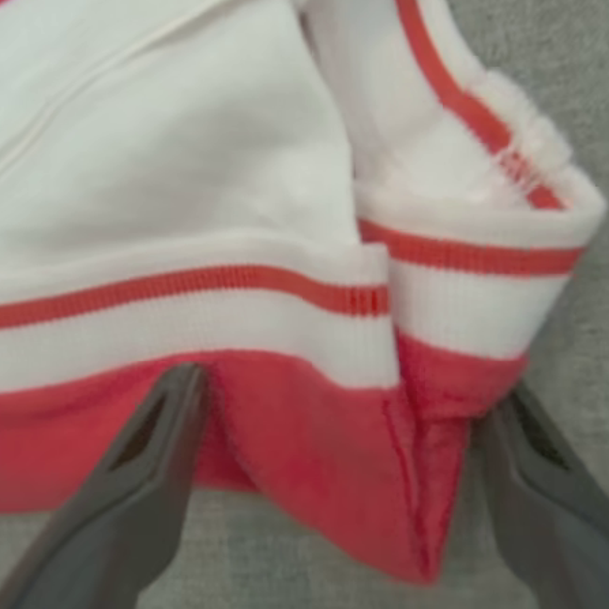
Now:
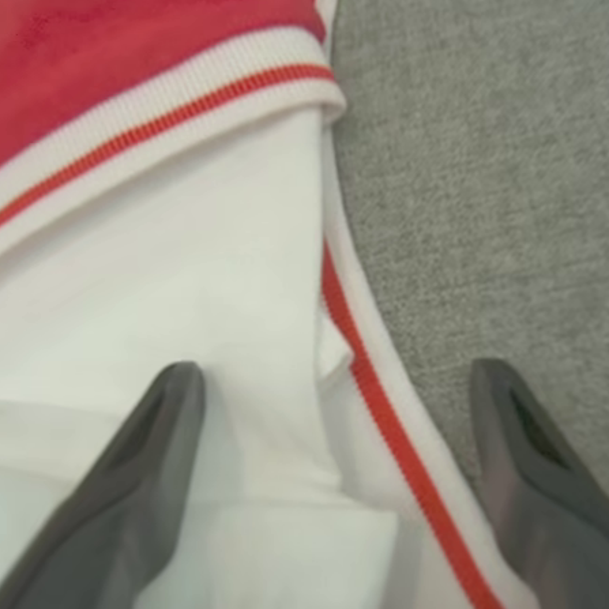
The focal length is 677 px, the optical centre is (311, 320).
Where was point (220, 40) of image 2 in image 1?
out of view
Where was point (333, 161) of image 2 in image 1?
out of view
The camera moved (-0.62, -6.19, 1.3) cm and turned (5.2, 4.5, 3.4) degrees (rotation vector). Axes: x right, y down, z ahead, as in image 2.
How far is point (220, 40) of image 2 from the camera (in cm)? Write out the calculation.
Same point in image 1: out of view, so can't triangulate
Depth by eye ≈ 11.4 cm
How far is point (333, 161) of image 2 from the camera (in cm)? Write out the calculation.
Same point in image 1: out of view, so can't triangulate
Depth by eye ≈ 11.5 cm
